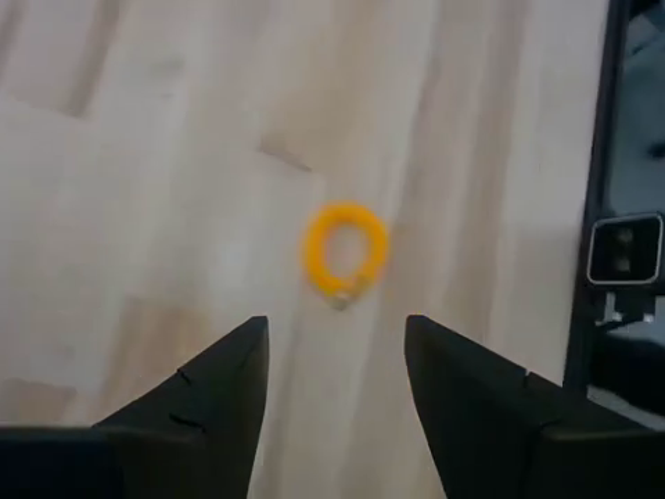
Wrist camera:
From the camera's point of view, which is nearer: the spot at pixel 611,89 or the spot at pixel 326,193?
spot at pixel 326,193
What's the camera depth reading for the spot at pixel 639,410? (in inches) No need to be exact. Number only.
13
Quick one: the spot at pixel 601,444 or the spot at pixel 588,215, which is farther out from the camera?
spot at pixel 588,215
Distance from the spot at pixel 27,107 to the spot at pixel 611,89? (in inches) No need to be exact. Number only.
15
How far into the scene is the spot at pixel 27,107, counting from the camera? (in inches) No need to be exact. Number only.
8
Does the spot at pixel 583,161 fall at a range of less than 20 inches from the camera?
Yes
